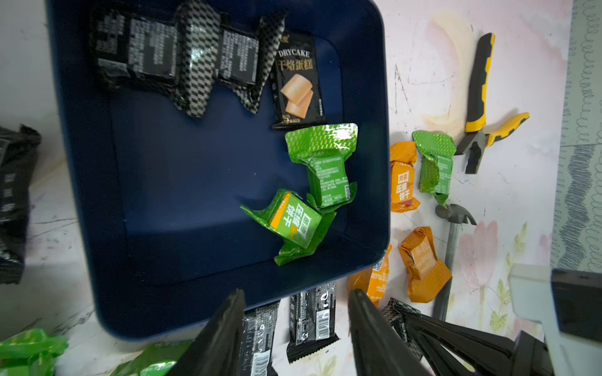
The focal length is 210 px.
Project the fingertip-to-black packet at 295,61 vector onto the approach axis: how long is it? ~133mm
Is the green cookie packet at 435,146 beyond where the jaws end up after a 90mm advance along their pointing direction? yes
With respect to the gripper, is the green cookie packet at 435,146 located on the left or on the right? right
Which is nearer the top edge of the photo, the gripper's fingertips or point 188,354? the gripper's fingertips
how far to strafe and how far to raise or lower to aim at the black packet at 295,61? 1mm left, 93mm up
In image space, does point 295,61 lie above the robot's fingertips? yes
